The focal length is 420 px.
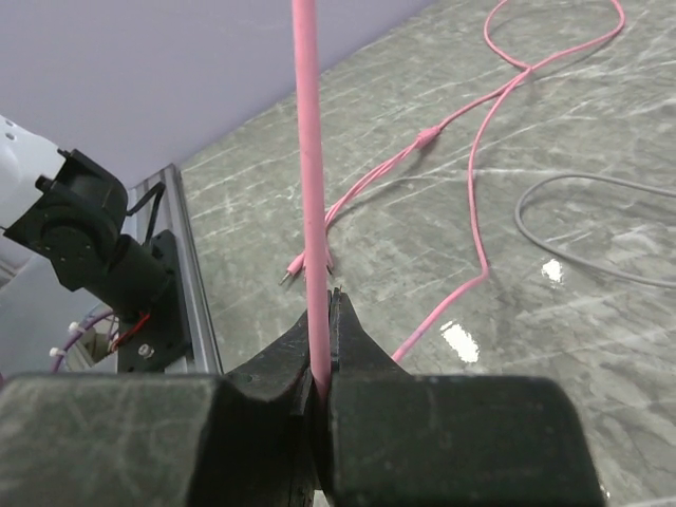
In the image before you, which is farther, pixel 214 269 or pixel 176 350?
pixel 214 269

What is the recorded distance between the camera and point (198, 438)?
0.03 metres

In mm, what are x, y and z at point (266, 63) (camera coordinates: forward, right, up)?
(625, -120, 283)

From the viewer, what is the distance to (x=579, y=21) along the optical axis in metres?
0.45

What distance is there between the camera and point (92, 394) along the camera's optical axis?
33mm

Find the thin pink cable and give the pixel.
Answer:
[308,158]

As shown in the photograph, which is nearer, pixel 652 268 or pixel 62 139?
pixel 652 268

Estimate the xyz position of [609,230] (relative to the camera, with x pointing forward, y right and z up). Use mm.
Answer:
(271, 174, 14)

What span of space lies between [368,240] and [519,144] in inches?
6.18

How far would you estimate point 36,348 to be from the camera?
460 mm

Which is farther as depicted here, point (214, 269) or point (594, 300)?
point (214, 269)

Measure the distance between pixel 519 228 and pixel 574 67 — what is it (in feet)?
0.71

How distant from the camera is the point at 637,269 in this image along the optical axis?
247 mm

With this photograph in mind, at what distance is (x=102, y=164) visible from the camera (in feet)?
2.01

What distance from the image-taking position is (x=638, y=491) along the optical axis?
0.18m

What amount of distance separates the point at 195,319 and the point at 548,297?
0.963ft

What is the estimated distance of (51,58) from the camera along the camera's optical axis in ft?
1.71

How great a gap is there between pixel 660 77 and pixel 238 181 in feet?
1.47
